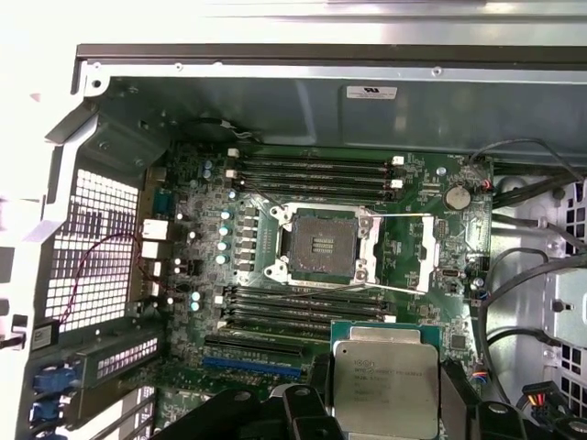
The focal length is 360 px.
What's the straight distance from the spot at column 243, row 181 over to the spot at column 519, row 198?
[A] 33.1 inches
[B] 17.4 inches
[C] 9.2 inches
[D] 4.9 inches
[C]
What's the straight distance from the spot at column 416, row 196 over to the spot at column 98, row 406?
[A] 11.2 inches
[B] 7.1 inches
[C] 4.5 inches
[A]
What's the straight distance from the spot at column 202, row 255 over to the spot at column 356, row 92?
[A] 3.4 inches
[B] 5.1 inches
[C] 7.7 inches
[C]
